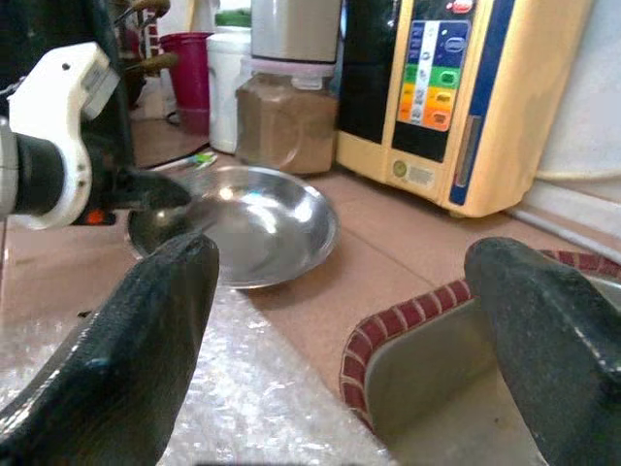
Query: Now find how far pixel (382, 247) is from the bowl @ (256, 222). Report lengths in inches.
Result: Around 4.7 in, point to point.
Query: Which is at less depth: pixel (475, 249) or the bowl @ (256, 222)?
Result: Pixel (475, 249) is nearer.
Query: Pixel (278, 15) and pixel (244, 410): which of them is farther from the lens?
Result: Looks like pixel (278, 15).
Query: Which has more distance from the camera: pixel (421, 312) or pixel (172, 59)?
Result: Looks like pixel (172, 59).
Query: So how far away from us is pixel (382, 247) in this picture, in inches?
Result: 14.4 in.
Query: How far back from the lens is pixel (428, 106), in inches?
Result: The camera is 15.7 in from pixel (428, 106).
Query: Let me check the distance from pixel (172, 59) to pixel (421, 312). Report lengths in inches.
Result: Somewhere around 19.3 in.
